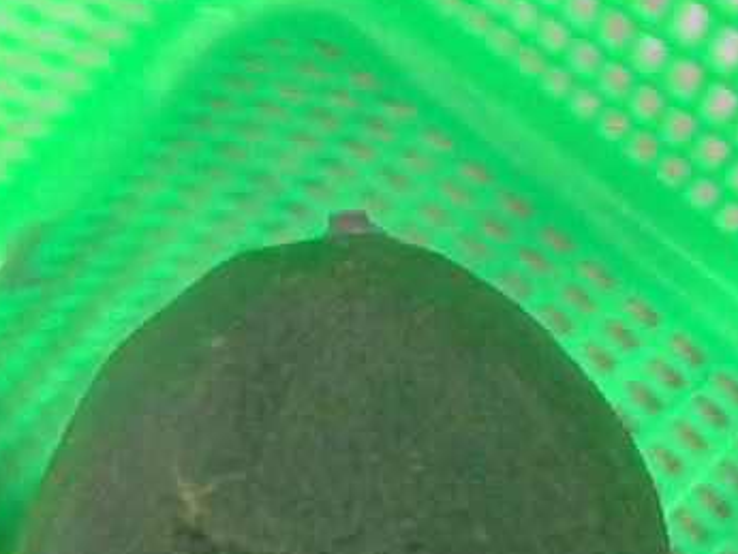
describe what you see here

a dark, rounded fruit that looks like an avocado fills the lower part of the view, with a short stubby stem on top. around it are the bright green walls of a plastic basket full of small holes.

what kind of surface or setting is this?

it's the inside of a bright green plastic basket with lots of small holes in it.

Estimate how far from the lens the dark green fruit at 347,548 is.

6 cm

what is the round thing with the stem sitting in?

it's sitting in a green plastic basket.

